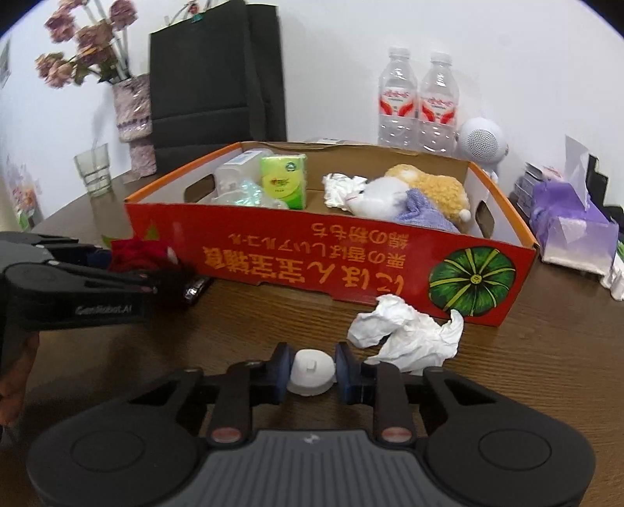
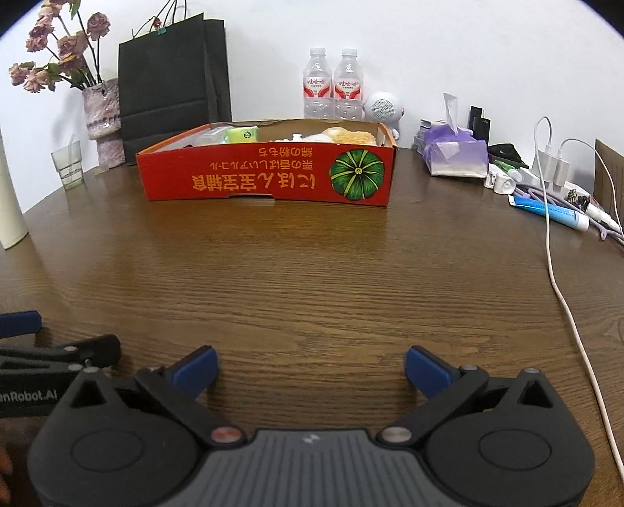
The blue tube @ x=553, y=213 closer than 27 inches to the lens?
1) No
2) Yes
2
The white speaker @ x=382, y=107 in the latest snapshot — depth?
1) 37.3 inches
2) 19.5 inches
2
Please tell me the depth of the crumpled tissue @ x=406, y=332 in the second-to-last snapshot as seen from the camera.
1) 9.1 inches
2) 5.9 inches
2
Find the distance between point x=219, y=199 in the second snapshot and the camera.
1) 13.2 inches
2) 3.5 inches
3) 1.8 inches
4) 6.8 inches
1
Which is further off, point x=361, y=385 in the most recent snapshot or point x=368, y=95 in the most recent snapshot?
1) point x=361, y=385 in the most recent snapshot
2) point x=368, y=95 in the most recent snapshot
2
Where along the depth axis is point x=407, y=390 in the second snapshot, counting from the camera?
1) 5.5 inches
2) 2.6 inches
1
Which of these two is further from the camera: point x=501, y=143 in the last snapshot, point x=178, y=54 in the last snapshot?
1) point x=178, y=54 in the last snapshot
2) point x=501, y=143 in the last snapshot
2
